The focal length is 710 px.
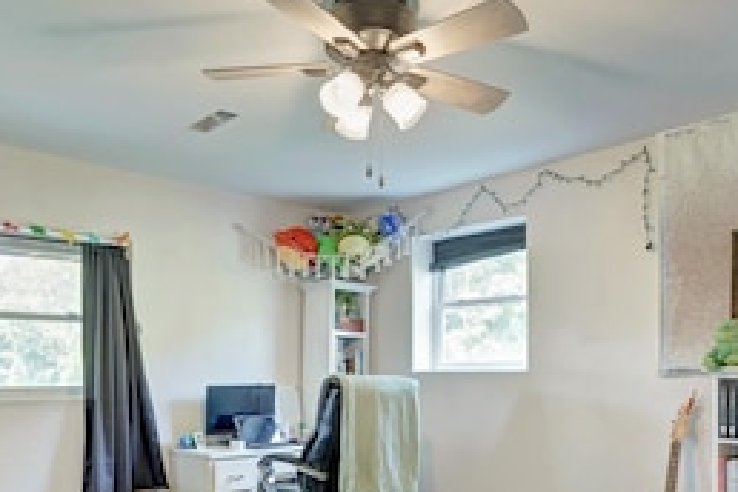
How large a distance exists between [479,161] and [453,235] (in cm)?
75

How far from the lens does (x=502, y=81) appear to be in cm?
312

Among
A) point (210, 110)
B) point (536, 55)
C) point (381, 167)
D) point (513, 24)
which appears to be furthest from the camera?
point (381, 167)

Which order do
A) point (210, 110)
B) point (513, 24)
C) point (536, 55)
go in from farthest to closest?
point (210, 110), point (536, 55), point (513, 24)

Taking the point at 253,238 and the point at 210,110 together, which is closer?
the point at 210,110

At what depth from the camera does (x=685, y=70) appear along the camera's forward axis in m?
3.03

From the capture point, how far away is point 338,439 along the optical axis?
3612 mm

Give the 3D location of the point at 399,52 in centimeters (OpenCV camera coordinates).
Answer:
(9, -59, 243)

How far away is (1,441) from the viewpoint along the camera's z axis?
361 centimetres

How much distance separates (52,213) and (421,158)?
6.86ft

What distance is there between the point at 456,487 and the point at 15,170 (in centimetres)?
320

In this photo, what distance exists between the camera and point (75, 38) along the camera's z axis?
8.99 ft

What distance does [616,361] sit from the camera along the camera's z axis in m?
3.79

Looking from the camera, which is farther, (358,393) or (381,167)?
(381,167)

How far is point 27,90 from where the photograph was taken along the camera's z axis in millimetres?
3186

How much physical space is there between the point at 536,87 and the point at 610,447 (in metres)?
1.93

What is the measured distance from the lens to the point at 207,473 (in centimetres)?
383

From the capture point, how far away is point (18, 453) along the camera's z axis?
366 centimetres

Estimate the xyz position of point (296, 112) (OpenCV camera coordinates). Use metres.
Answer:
(-0.35, -0.58, 3.43)

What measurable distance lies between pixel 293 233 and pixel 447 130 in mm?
1601

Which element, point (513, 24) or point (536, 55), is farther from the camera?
point (536, 55)

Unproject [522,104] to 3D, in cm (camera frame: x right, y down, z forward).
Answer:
(69, -60, 338)

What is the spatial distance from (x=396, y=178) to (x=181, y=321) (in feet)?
5.34
